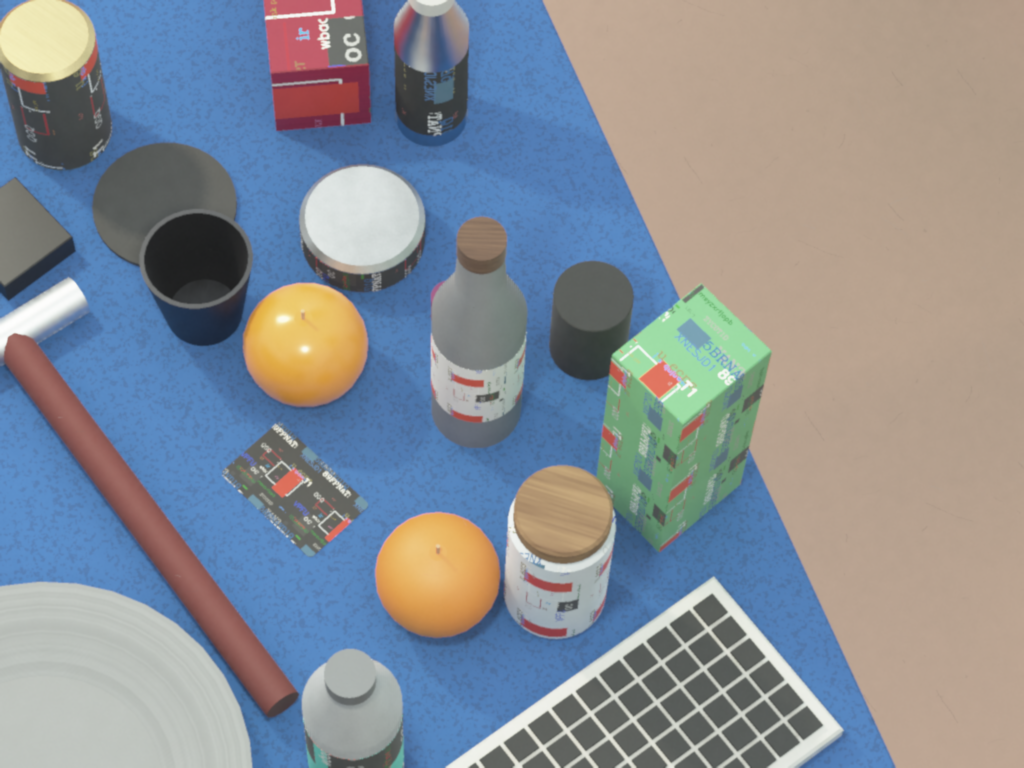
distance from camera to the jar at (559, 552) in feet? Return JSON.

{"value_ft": 5.6}

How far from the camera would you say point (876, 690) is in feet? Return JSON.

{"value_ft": 8.6}

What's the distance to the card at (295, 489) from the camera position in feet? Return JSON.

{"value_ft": 6.1}

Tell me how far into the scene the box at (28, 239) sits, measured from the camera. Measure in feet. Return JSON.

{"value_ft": 6.3}

